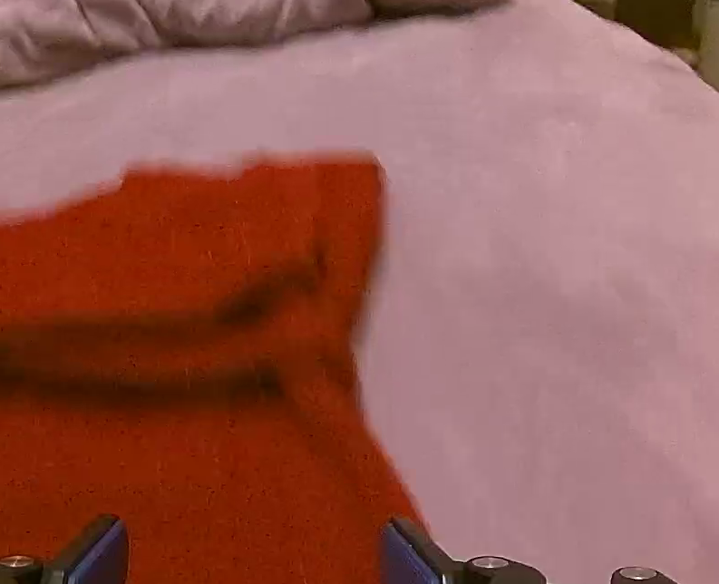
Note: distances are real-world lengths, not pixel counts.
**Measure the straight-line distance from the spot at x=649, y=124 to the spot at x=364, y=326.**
Roughly 34.6cm in a straight line.

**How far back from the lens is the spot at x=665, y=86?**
Its depth is about 59.7cm.

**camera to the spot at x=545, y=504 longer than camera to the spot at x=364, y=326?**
no

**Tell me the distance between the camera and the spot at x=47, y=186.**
I'd estimate 50.4cm.

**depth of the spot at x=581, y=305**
About 32.2cm.

